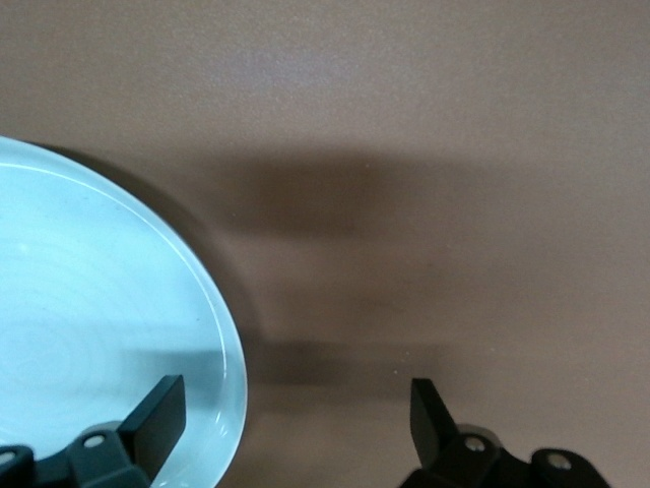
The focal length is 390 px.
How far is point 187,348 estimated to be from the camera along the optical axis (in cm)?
16.2

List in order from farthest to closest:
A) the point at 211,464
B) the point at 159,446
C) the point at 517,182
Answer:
the point at 211,464 → the point at 517,182 → the point at 159,446

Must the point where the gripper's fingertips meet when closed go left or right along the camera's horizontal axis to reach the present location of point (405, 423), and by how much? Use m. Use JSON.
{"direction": "right", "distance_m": 0.046}

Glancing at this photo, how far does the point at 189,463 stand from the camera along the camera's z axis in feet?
0.569

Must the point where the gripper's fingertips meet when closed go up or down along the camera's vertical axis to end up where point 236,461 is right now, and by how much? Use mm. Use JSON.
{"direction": "down", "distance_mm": 40}

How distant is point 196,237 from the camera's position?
151 mm

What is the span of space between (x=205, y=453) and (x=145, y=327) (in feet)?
0.206

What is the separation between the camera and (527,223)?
15.3cm

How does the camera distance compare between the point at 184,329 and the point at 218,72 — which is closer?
the point at 218,72

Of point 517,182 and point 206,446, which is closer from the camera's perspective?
point 517,182

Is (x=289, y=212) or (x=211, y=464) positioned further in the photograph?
(x=211, y=464)

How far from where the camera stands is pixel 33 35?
0.131 m

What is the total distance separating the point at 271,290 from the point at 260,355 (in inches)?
1.18

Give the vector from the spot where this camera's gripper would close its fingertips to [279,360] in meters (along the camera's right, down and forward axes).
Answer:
(-0.009, -0.011, 0.003)

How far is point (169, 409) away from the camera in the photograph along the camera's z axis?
136 mm

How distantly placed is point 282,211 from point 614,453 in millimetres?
192

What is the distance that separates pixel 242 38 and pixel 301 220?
6.6 cm

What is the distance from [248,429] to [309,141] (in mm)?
128

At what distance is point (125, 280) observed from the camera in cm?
15.3

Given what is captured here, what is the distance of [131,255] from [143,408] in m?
0.057

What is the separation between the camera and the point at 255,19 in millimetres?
131

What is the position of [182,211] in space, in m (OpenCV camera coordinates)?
(-0.055, -0.013, 0.148)

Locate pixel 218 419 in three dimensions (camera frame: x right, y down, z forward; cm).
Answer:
(-4.7, 7.5, 16.9)

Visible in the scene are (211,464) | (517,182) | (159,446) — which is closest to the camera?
(159,446)

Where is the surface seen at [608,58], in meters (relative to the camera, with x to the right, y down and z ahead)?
(0.099, -0.066, 0.137)

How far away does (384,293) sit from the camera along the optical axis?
0.159 meters

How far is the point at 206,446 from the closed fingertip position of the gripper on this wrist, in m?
0.052
